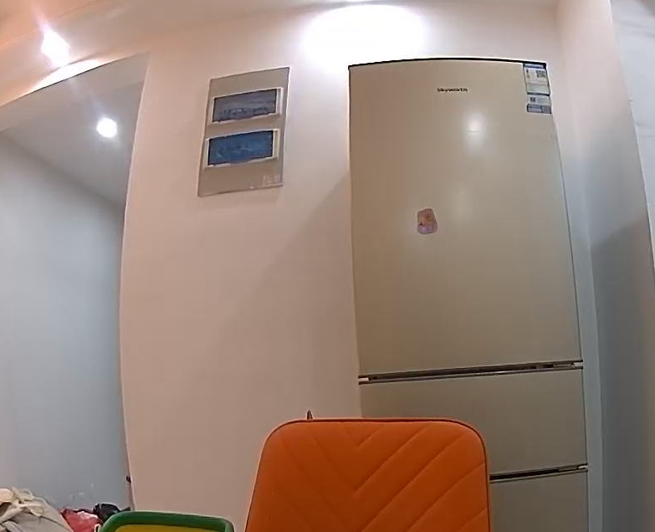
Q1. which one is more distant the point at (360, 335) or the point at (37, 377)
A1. The point at (37, 377).

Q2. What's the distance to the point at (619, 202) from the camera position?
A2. 137.1 centimeters.

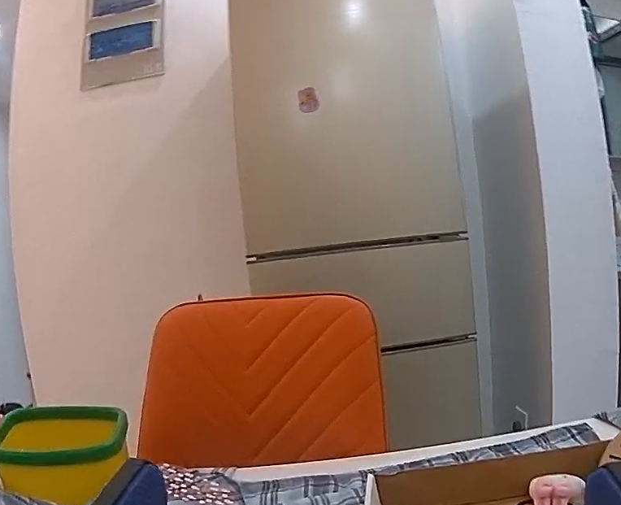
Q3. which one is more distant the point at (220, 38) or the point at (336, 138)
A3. The point at (220, 38).

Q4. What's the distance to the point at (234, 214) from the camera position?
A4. 163.7 centimeters.

